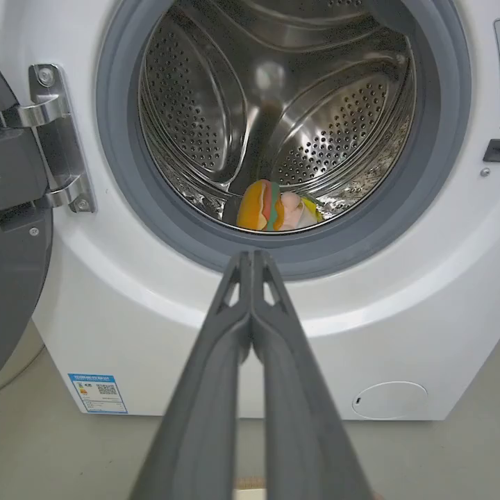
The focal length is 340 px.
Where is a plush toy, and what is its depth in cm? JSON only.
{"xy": [272, 210], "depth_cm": 54.9}
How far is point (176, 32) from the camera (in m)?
0.58
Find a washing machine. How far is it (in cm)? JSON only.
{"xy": [56, 132], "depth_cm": 31.2}
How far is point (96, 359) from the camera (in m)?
0.48
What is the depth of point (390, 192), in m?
0.39
